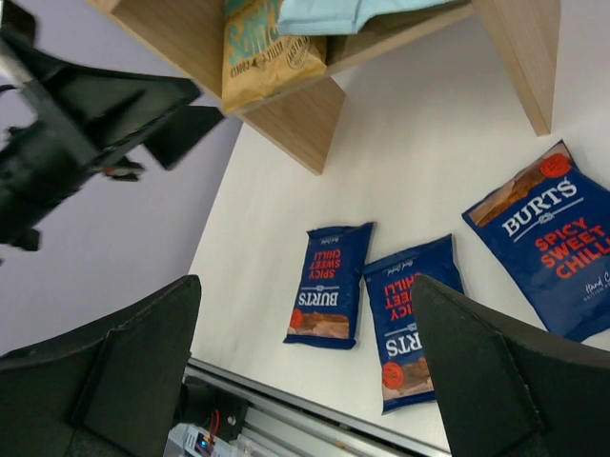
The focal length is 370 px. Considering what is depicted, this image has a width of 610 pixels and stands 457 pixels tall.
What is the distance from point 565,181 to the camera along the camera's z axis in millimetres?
385

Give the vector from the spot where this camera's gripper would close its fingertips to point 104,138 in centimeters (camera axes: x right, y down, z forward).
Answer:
(-13.6, -8.3, 9.9)

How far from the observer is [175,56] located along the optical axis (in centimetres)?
51.8

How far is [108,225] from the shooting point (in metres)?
0.841

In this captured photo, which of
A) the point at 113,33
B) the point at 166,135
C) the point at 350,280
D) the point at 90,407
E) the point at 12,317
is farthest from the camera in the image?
the point at 113,33

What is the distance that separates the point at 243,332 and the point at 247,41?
485 millimetres

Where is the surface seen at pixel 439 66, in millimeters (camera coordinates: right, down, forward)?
(221, -281, 625)

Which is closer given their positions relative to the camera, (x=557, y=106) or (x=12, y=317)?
(x=557, y=106)

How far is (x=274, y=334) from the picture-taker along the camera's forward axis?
63.3 centimetres

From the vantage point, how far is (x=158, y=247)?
920mm

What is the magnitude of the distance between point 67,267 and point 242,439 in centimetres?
51.9

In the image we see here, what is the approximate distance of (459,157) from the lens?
1.721 ft

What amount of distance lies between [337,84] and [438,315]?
0.781 meters

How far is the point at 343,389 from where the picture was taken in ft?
1.641

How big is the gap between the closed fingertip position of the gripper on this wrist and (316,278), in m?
0.436

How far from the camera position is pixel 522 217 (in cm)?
40.3

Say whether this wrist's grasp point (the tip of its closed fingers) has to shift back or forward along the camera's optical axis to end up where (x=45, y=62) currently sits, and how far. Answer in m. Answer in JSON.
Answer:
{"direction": "forward", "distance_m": 0.083}

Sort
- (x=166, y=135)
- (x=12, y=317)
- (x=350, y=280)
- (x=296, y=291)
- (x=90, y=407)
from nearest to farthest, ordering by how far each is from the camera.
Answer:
(x=90, y=407), (x=166, y=135), (x=350, y=280), (x=296, y=291), (x=12, y=317)

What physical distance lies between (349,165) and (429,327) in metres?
0.576

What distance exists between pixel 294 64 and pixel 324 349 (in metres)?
0.390

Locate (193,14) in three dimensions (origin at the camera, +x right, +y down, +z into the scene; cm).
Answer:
(-16.7, -31.5, 53.3)

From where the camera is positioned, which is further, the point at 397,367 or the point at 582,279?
the point at 397,367

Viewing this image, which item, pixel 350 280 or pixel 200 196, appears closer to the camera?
pixel 350 280

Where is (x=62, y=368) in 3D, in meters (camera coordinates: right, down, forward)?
(-0.044, 0.024, 0.065)

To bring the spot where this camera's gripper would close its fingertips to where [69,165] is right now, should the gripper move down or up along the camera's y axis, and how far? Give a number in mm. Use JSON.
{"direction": "up", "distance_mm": 70}

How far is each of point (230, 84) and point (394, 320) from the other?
391 mm

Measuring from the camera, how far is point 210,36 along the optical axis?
0.552 m
